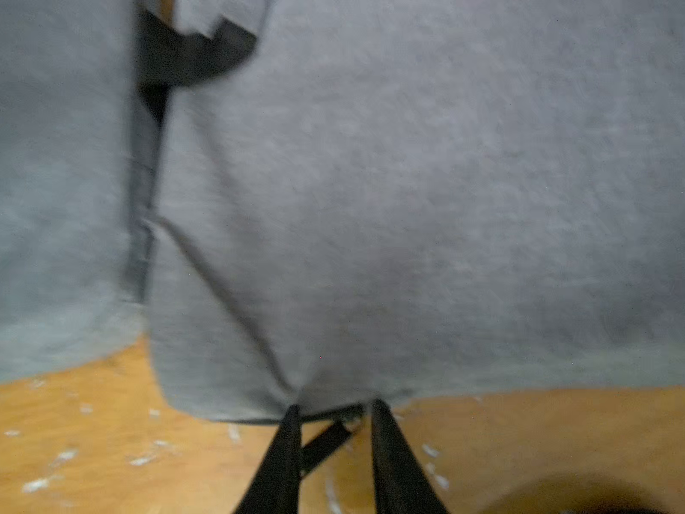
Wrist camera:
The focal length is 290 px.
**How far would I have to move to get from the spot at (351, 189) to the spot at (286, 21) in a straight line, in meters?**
0.074 meters

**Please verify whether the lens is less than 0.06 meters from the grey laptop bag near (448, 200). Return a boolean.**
false

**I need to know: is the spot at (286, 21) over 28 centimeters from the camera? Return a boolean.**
false

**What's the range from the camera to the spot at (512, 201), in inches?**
4.2 inches

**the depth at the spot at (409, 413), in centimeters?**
12.1 centimeters

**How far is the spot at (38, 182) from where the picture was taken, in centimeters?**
9.9 centimeters

